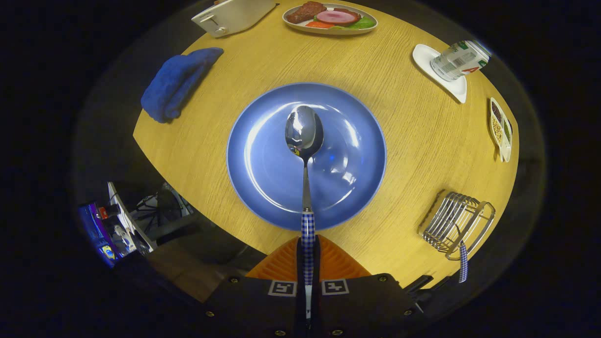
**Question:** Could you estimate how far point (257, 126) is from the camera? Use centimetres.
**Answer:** 20.9

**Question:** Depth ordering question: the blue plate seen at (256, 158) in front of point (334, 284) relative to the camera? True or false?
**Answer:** false

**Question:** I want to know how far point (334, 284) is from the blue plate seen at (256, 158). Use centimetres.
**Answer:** 19.4

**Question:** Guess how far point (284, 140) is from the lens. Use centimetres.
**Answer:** 21.1

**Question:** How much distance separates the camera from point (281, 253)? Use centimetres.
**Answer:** 10.4

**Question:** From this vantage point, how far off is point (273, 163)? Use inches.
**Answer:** 8.5

